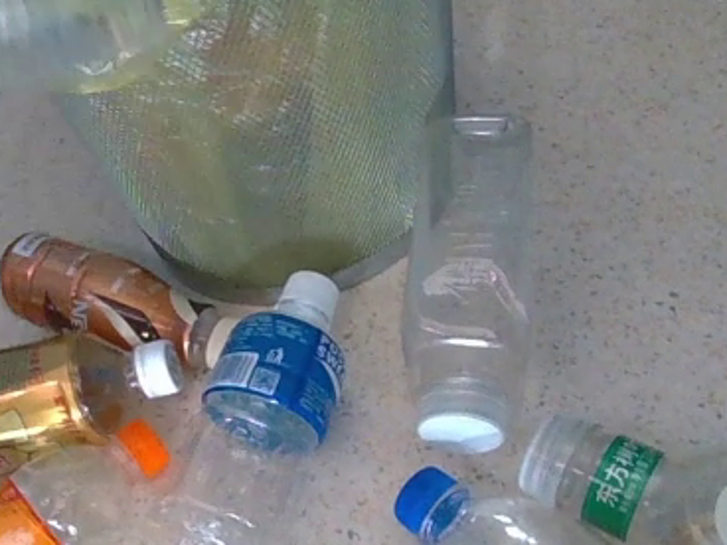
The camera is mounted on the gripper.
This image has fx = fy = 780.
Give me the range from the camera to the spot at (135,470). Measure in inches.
15.0 in.

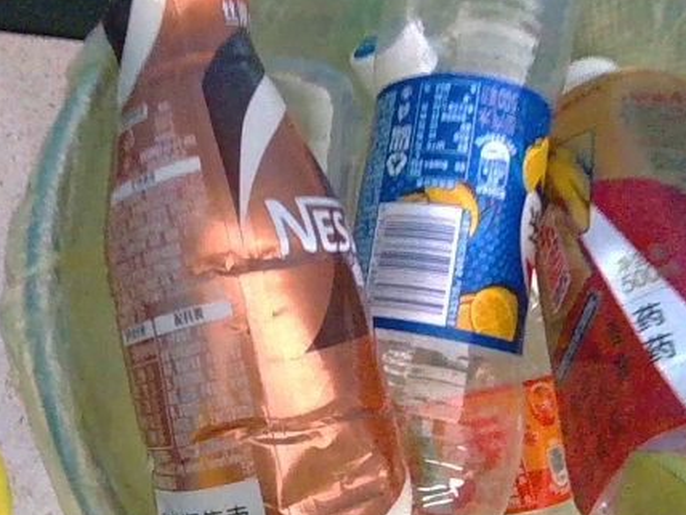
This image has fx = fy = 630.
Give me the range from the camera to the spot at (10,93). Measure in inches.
18.2 in.

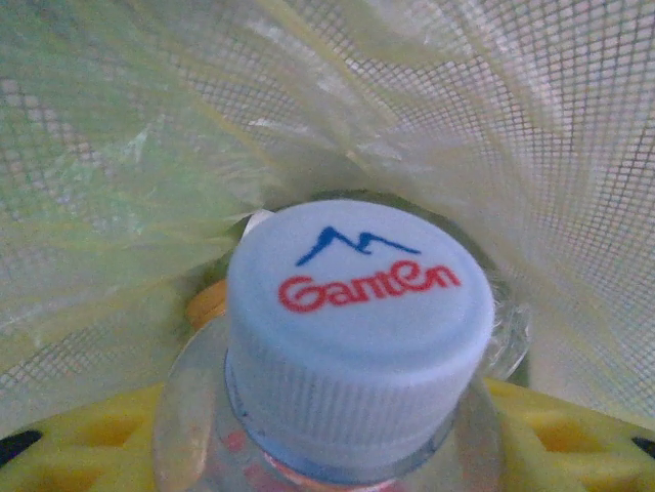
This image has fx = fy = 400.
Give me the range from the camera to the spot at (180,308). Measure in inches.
8.4 in.

